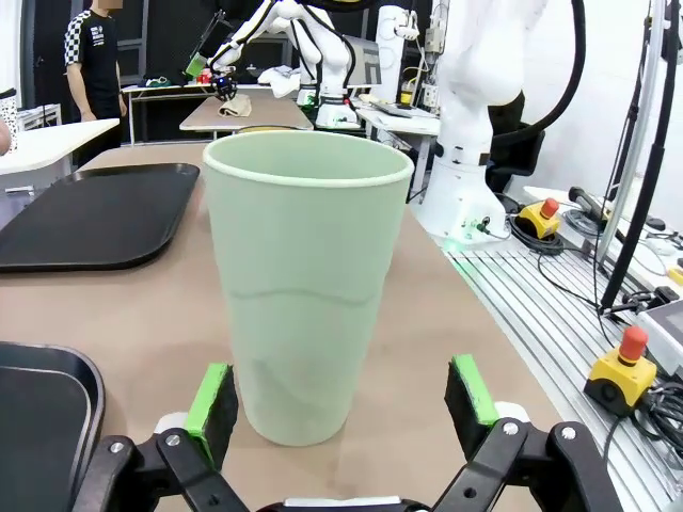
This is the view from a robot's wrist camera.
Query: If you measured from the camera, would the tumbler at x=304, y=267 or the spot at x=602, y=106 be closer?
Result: The tumbler at x=304, y=267
